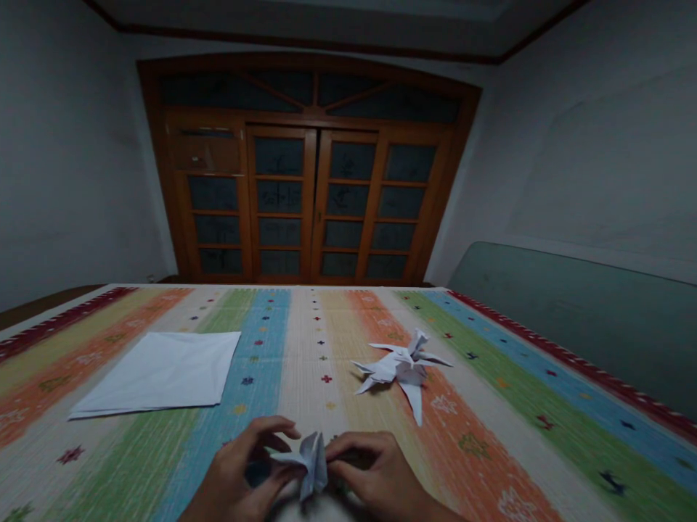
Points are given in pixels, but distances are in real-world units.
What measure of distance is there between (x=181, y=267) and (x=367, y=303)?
2296 millimetres

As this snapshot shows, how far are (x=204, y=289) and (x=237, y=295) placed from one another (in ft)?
0.465

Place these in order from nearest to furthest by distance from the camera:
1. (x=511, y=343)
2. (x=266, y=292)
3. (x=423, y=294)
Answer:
(x=511, y=343) < (x=266, y=292) < (x=423, y=294)

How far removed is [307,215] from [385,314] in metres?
1.659

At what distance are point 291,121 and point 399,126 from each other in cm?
89.8

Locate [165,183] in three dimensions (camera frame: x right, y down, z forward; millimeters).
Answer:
(-1605, -908, 1782)

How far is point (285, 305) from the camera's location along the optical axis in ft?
2.348

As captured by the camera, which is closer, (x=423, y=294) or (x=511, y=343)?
(x=511, y=343)

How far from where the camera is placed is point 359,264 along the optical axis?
2545mm

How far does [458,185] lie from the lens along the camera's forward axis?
2.206 metres

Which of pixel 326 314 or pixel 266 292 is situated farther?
pixel 266 292

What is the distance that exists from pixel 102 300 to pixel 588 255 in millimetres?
2137

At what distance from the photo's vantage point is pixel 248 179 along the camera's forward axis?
1.895m

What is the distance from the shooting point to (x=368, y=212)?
225.6 cm

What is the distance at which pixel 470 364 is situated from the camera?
1.785 feet

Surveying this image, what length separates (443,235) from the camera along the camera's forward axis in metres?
2.458

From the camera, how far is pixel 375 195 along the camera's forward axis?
7.039ft

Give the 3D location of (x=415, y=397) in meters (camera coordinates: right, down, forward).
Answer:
(0.115, 0.322, 0.416)

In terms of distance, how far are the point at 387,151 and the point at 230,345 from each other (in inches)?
87.28

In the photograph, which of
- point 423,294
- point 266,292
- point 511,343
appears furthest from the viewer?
point 423,294

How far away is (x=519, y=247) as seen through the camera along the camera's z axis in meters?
1.728

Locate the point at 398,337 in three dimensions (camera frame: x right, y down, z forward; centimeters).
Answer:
(12.6, 26.5, 61.1)
